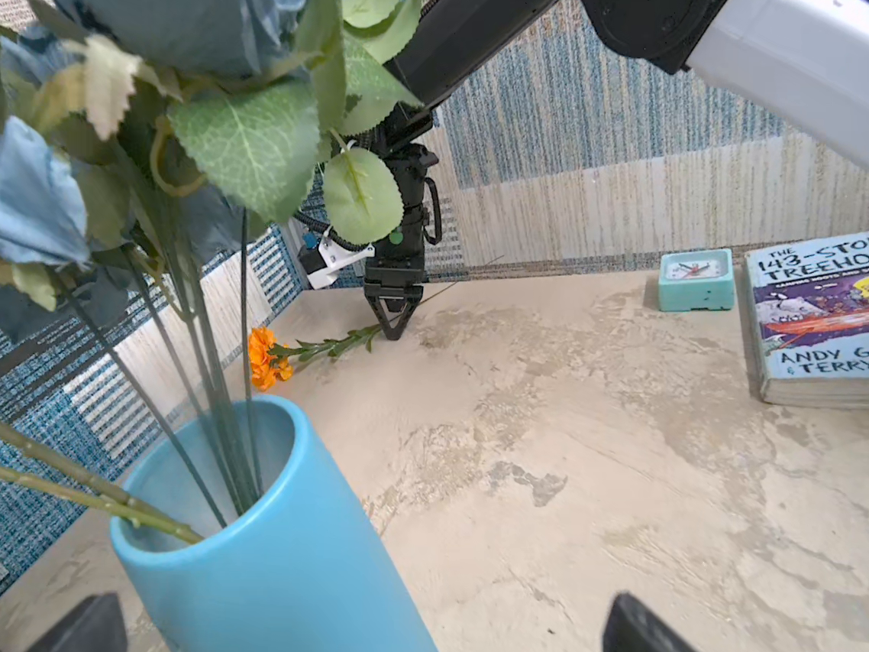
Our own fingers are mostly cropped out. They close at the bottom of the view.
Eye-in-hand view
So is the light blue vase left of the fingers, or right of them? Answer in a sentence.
The light blue vase is positioned to the gripper's left.
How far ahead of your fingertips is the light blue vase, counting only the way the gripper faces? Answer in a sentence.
Measured along the approach axis, the fingertips are short of the light blue vase by 3.9 centimeters.
